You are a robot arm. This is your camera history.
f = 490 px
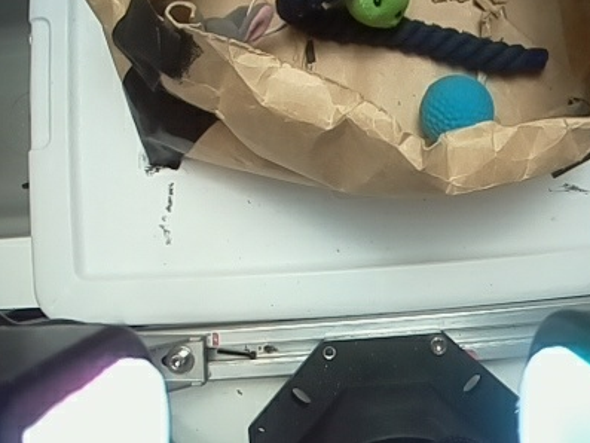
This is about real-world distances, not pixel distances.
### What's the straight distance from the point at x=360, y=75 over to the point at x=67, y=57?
19.6 cm

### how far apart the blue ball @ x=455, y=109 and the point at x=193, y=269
18.9 cm

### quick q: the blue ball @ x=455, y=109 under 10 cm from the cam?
no

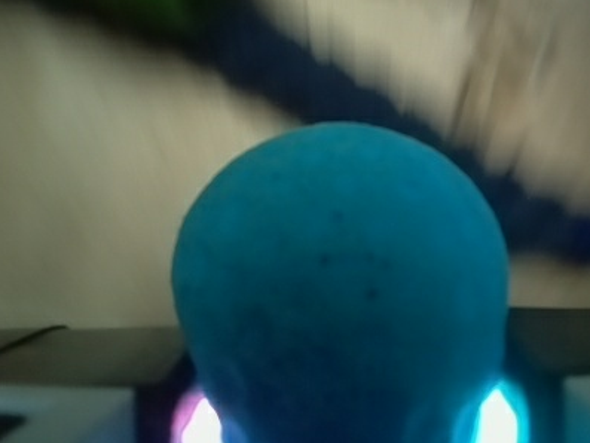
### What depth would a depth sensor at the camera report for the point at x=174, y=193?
11.0 cm

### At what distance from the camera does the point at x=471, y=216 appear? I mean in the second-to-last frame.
30.8 cm

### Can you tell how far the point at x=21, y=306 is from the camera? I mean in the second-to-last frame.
34.4 cm

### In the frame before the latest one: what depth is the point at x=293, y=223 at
31.6 cm

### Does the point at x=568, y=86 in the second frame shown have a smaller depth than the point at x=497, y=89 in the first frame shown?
yes

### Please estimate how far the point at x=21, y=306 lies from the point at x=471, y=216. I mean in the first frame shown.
30.9 cm

